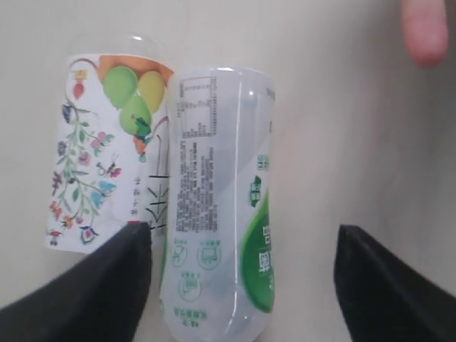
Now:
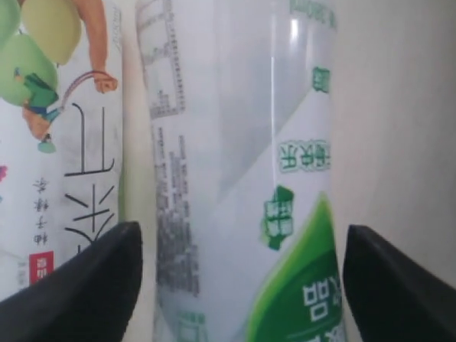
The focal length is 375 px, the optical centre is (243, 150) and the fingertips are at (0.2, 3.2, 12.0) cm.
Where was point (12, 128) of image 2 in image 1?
[127, 147]
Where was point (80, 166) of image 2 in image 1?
[156, 172]
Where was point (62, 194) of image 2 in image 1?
[146, 187]
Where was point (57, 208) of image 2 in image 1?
[143, 195]
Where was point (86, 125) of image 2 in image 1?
[161, 147]
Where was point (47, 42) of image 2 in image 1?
[149, 100]
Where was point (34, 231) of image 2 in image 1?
[131, 207]
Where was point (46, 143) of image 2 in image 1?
[142, 157]
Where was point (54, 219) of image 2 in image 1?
[141, 201]
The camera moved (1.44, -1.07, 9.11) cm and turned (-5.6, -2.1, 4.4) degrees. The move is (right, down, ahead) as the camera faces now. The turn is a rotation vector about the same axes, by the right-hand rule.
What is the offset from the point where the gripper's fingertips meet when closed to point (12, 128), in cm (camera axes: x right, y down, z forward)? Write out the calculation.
In image 1: (127, 147)
Lens distortion: small
Corrected for the turn = (127, 147) rotated by (5.6, 2.1, -4.4) degrees = (140, 119)
Parallax in x = 140 − 12 = 128 px
Pixels from centre = 140 − 243 = -103 px
Depth = (focal length × move right − pixels from centre × move ahead) ÷ parallax = (375 × 1.44 − (-103) × 9.11) ÷ 128 = (540 − (-938.33)) ÷ 128 = 1478.33 ÷ 128 = 11.5 cm
Right of the camera = (x − centre x) × depth ÷ focal length = (12 − 243) × 11.5 ÷ 375 = -7.1 cm
Down from the camera = (y − centre y) × depth ÷ focal length = (128 − 150) × 11.5 ÷ 375 = -0.7 cm
From the fingertips = (right, down, depth) − fingertips = (-7.1, -0.7, 11.5) − (0.2, 3.2, 12.0) = (-7.3, -3.9, -0.5) cm
Between the fingers? no
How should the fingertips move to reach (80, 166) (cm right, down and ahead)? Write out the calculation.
In image 1: (156, 172)
Lens distortion: small
Corrected for the turn = (156, 172) rotated by (5.6, 2.1, -4.4) degrees = (171, 141)
Parallax in x = 171 − 80 = 91 px
Pixels from centre = 171 − 243 = -72 px
Depth = (focal length × move right − pixels from centre × move ahead) ÷ parallax = (375 × 1.44 − (-72) × 9.11) ÷ 91 = (540 − (-655.92)) ÷ 91 = 1195.92 ÷ 91 = 13.1 cm
Right of the camera = (x − centre x) × depth ÷ focal length = (80 − 243) × 13.1 ÷ 375 = -5.7 cm
Down from the camera = (y − centre y) × depth ÷ focal length = (166 − 150) × 13.1 ÷ 375 = 0.6 cm
From the fingertips = (right, down, depth) − fingertips = (-5.7, 0.6, 13.1) − (0.2, 3.2, 12.0) = (-5.9, -2.6, 1.1) cm
Between the fingers? no
